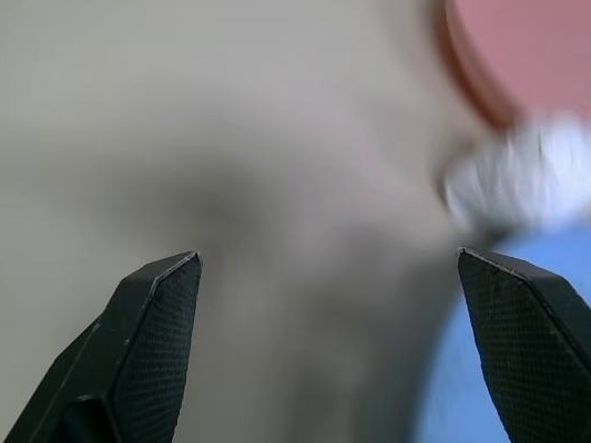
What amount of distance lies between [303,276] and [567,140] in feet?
0.329

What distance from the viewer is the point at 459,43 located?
21.2 cm

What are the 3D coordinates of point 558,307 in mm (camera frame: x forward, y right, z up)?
(69, 41, -14)

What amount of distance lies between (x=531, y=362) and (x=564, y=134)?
0.108 m

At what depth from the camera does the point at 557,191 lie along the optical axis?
15.9cm

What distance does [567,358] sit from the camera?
63 mm

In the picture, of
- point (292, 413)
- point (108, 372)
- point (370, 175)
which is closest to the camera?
point (108, 372)

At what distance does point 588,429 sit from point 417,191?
133 millimetres

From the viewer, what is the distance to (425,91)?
0.216 meters

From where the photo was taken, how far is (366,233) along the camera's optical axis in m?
0.167

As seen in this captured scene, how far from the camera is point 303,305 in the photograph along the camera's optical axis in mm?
145

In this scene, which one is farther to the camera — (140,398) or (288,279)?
(288,279)

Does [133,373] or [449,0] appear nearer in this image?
[133,373]

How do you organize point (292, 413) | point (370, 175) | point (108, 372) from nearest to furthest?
point (108, 372) → point (292, 413) → point (370, 175)

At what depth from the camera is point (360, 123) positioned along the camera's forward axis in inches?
7.68

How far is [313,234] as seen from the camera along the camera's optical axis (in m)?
0.161

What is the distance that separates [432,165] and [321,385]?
4.32 inches

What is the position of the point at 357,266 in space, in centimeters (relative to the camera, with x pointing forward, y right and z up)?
(15.9, 2.2, -1.6)

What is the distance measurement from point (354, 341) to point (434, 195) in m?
0.076

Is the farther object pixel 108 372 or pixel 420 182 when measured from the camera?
pixel 420 182

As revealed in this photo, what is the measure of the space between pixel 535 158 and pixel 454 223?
39 mm

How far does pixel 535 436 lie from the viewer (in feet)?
0.227

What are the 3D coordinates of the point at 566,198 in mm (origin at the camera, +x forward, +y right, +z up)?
(162, 99, 8)
